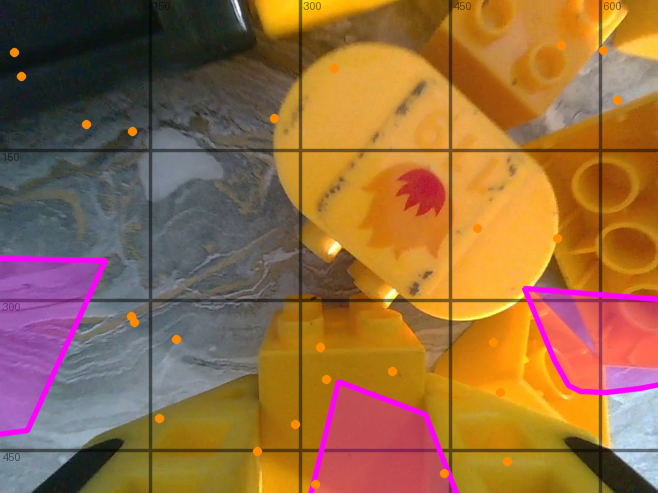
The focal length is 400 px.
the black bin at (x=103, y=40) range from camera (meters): 0.070
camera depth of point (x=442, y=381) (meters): 0.084
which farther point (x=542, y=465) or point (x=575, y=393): point (x=575, y=393)
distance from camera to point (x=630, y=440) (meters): 0.123
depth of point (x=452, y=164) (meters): 0.080
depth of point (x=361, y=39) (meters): 0.107
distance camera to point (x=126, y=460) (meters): 0.058
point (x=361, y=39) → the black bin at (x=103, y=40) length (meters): 0.063
